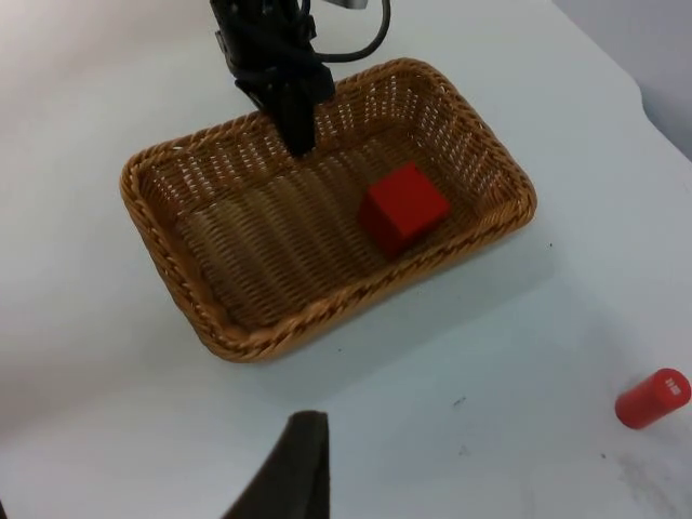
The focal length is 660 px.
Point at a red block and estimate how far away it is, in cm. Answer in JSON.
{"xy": [402, 208], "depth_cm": 50.8}
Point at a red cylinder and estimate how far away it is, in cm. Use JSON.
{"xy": [664, 391], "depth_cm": 46.4}
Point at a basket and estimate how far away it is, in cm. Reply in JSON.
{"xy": [263, 254], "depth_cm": 53.5}
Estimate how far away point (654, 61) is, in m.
0.677
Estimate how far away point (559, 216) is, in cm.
60.5
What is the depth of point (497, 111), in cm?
66.1
